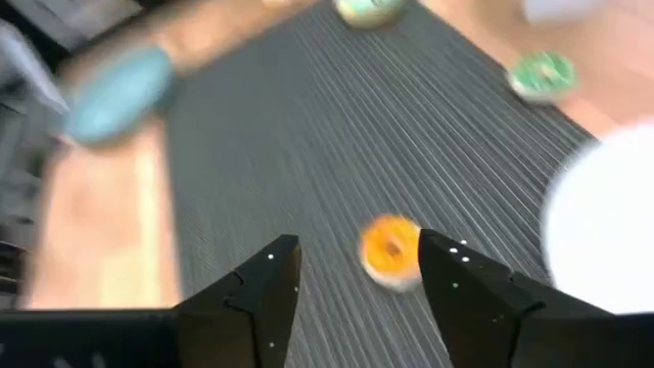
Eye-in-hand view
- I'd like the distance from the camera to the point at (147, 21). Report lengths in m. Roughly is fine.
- About 0.50 m
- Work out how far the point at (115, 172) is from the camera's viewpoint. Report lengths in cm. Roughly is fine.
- About 36 cm
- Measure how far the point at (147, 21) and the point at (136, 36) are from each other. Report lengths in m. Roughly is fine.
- About 0.03 m
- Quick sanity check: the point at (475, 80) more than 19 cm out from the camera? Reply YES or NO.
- YES
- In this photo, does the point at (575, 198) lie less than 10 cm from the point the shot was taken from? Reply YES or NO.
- NO
